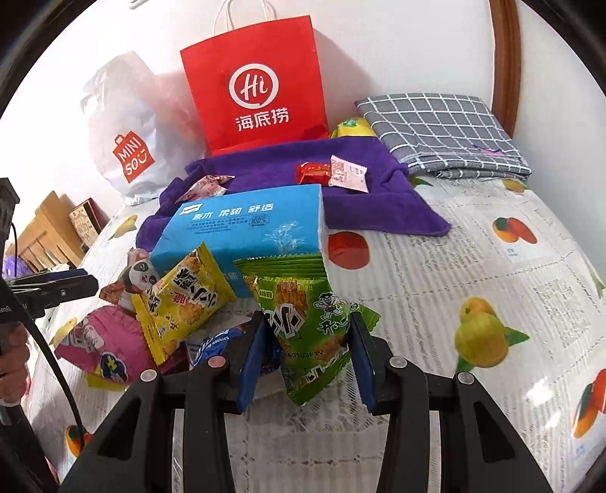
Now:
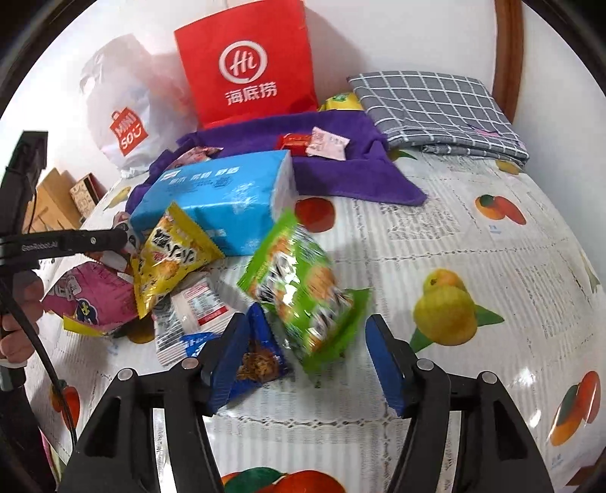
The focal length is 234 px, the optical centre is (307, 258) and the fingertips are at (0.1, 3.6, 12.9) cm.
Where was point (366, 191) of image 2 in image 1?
[396, 224]
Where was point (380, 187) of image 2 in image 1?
[408, 220]
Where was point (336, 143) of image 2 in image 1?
[357, 173]
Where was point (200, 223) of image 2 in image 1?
[221, 263]
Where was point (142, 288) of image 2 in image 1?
[159, 331]
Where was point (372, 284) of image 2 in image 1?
[416, 319]
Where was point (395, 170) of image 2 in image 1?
[422, 201]
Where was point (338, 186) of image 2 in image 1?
[368, 219]
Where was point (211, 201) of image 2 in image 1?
[252, 243]
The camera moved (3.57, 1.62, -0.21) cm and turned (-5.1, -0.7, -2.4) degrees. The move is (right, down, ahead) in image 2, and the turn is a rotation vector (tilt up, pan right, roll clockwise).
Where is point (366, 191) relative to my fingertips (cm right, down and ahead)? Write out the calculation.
Same point in image 1: (396, 224)
Lens distortion: small
Corrected for the turn = (396, 224) rotated by (5.1, 0.7, 2.4) degrees = (403, 206)
Parallax in x = 403 - 366 = 37 px
Pixels from centre = 403 - 307 = 96 px
Depth = (focal length × move right - pixels from centre × move ahead) / parallax = (234 × 3.57 - 96 × (-0.21)) / 37 = (835.38 - (-20.16)) / 37 = 855.54 / 37 = 23.1 cm
Right of the camera ≈ 6.1 cm
Down from the camera ≈ -6.9 cm
Offset = (right, down, depth) - fingertips = (6.1, -6.9, 23.1) - (0.1, 3.6, 12.9) = (6.0, -10.5, 10.2) cm
Is that point where the fingertips would close? no
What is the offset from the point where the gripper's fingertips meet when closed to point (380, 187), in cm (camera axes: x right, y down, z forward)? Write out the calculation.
Same point in image 1: (408, 220)
Lens distortion: too large to triangulate
Estimated depth ≈ 21.8 cm
Right of the camera ≈ 7.2 cm
Down from the camera ≈ -7.0 cm
Offset = (right, down, depth) - fingertips = (7.2, -7.0, 21.8) - (0.1, 3.6, 12.9) = (7.1, -10.6, 8.9) cm
Is that point where the fingertips would close? no
